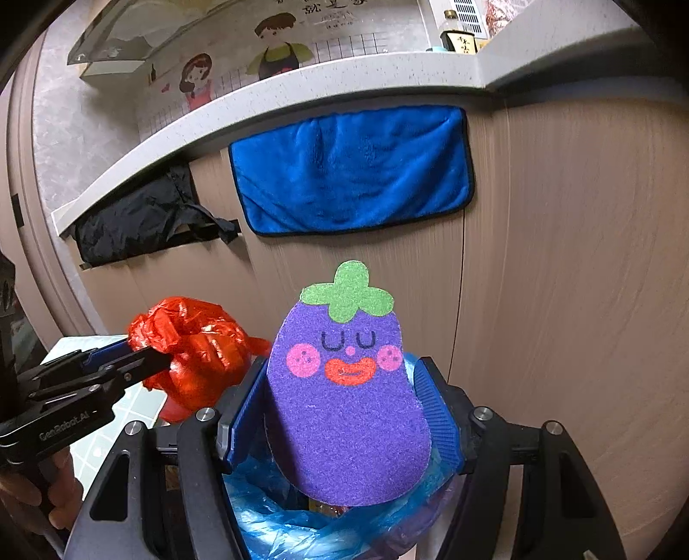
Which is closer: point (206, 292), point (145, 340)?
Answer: point (145, 340)
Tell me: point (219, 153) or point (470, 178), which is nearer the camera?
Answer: point (470, 178)
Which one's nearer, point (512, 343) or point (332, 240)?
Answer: point (512, 343)
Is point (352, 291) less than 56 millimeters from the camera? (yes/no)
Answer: No
